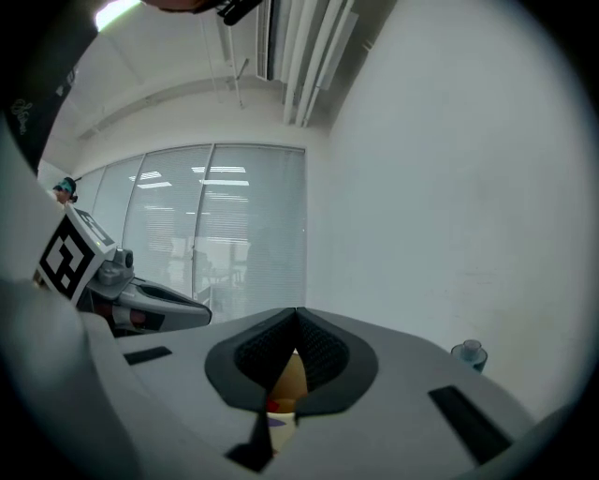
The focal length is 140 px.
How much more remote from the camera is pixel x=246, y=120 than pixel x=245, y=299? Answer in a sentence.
How much farther pixel x=246, y=120 is than pixel x=245, y=299 from the camera: 23 cm.
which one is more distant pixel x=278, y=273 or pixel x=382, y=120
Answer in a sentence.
From the camera's viewpoint, the farther of pixel x=278, y=273 and pixel x=382, y=120 is pixel x=278, y=273.
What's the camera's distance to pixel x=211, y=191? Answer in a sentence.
The estimated depth of pixel x=211, y=191 from the camera is 135 cm.
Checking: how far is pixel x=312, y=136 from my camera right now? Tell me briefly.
The z-distance from the camera to pixel x=312, y=136 is 159 cm.
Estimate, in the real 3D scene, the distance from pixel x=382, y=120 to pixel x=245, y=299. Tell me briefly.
From pixel x=382, y=120 to pixel x=245, y=299 it is 180 cm.
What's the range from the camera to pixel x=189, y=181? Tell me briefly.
The camera's distance to pixel x=189, y=181 comes out to 132 cm.
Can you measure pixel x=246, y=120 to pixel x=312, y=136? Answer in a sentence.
The vector from pixel x=246, y=120 to pixel x=312, y=136 has a length of 90 cm.
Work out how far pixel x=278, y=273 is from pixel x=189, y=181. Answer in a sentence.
In the real scene, pixel x=278, y=273 and pixel x=189, y=181 are separated by 144 cm, point to point.
